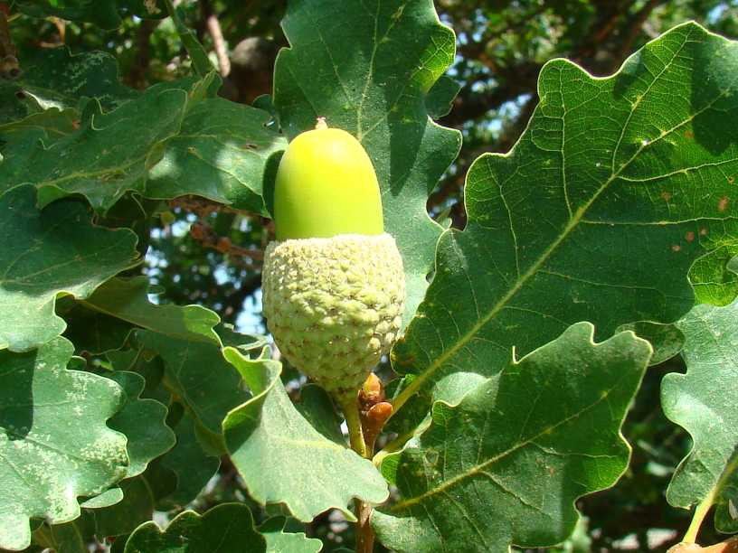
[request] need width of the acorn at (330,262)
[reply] 0.6 inches.
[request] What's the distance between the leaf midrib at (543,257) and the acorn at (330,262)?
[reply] 1.1 inches.
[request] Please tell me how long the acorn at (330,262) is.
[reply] 1.3 inches.
